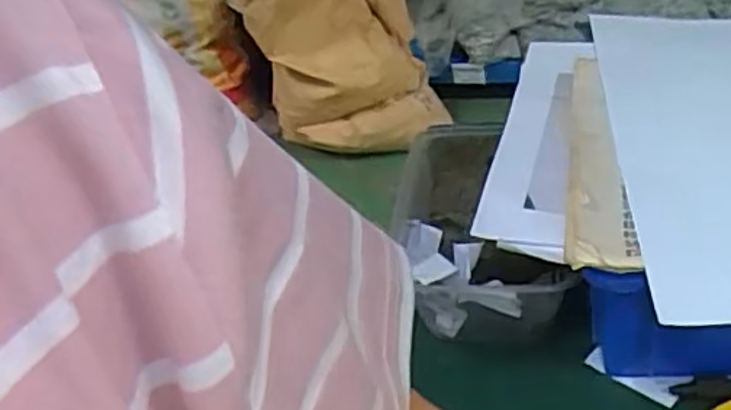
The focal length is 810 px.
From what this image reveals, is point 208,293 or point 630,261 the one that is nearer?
point 208,293

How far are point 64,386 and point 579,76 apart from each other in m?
0.43

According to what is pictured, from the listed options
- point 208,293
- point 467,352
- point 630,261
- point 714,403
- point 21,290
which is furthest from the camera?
point 467,352

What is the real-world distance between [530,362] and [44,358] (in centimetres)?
35.2

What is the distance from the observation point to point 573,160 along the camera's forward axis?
43.7 cm

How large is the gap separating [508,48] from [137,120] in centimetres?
217.7

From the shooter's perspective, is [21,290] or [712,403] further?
[712,403]

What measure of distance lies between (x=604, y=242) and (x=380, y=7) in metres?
2.02

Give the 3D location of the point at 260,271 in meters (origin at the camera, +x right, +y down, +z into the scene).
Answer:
(-0.024, 0.015, 0.192)

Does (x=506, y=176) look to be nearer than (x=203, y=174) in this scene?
No

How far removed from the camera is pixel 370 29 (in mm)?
2297

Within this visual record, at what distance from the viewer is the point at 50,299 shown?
14.6 centimetres

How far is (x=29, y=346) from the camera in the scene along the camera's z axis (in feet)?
0.48

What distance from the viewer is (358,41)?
2.12 metres

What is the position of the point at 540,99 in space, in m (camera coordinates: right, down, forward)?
(0.111, -0.067, 0.504)

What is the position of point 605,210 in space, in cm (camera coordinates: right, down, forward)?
(12.0, 0.3, 39.5)

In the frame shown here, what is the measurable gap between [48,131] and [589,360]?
361 mm

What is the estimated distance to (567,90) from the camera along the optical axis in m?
0.51

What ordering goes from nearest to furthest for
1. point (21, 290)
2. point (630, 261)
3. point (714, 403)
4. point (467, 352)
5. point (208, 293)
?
point (21, 290) → point (208, 293) → point (630, 261) → point (714, 403) → point (467, 352)

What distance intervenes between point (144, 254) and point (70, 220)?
0.01 m

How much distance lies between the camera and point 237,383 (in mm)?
174

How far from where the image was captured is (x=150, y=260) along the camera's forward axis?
163 mm

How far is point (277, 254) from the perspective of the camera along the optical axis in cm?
20.0
